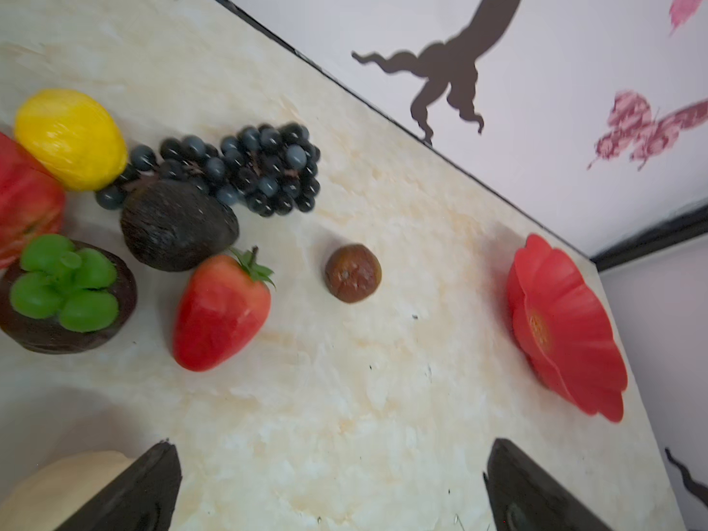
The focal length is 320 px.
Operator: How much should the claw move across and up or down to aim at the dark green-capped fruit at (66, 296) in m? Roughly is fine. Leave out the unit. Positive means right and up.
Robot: -0.13, 0.01
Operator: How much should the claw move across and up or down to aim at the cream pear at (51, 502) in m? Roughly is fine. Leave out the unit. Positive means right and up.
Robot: -0.11, -0.05
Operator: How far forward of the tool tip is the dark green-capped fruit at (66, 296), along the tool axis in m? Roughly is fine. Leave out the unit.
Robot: 0.07
